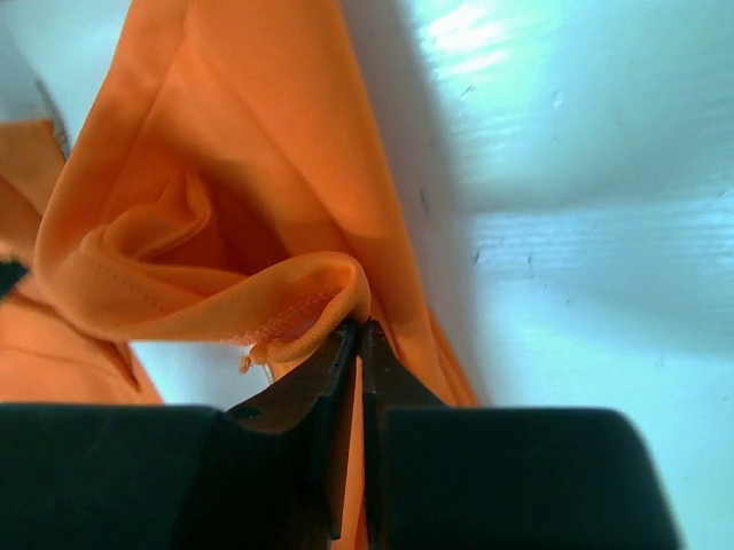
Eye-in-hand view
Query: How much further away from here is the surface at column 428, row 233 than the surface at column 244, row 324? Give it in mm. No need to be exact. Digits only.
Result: 28
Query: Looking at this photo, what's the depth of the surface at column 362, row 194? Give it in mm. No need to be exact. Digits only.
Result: 134
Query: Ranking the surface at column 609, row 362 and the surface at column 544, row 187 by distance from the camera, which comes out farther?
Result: surface at column 609, row 362
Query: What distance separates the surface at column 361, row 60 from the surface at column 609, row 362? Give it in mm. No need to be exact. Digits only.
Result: 137
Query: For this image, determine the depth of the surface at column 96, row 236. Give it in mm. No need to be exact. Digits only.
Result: 151
